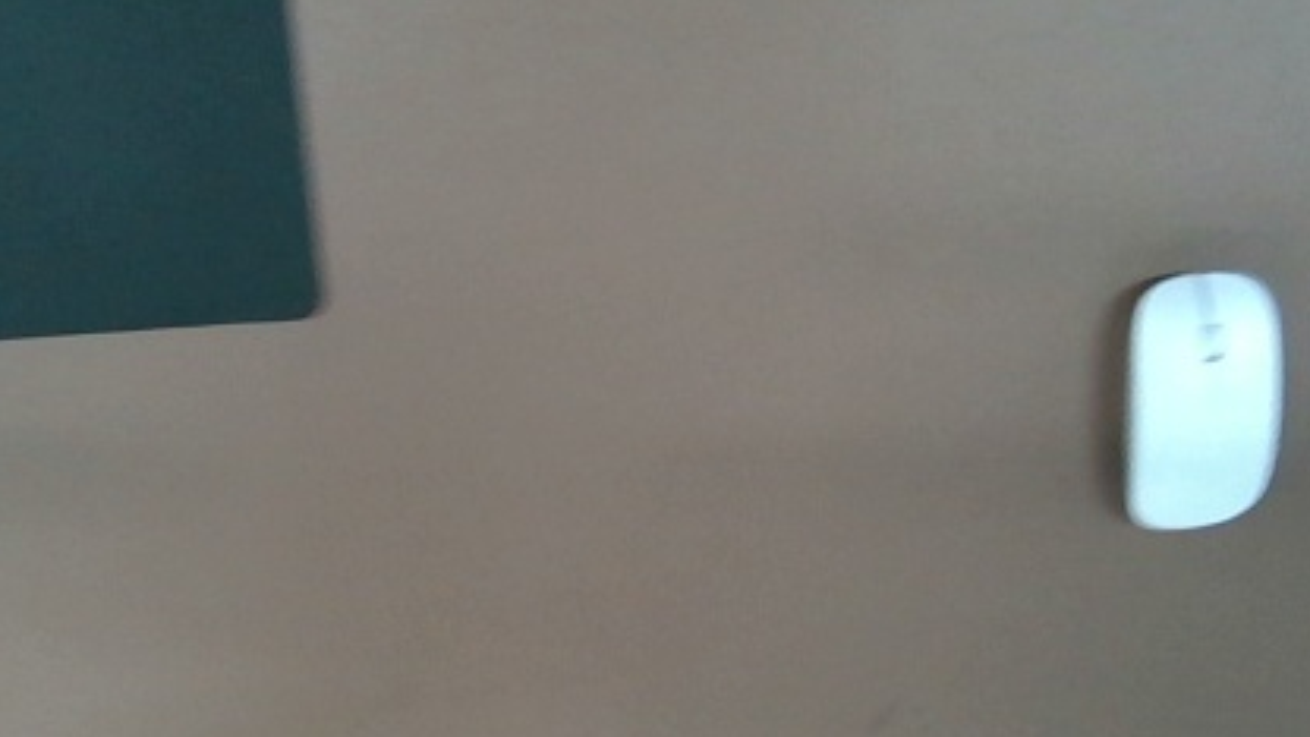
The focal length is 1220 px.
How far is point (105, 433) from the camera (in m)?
0.549
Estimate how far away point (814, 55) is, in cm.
49.3
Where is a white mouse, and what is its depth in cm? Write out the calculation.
Pixel: (1207, 329)
Edges: (1202, 522), (1209, 274)
Size in the image = sqrt((1209 - 1202)**2 + (522 - 274)**2) = 248 px
True size ~ 10.8 cm
Distance = focal length * true size / size in the image = 1220 * 10.8 / 248 = 53.1 cm
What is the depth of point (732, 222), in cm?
51.3
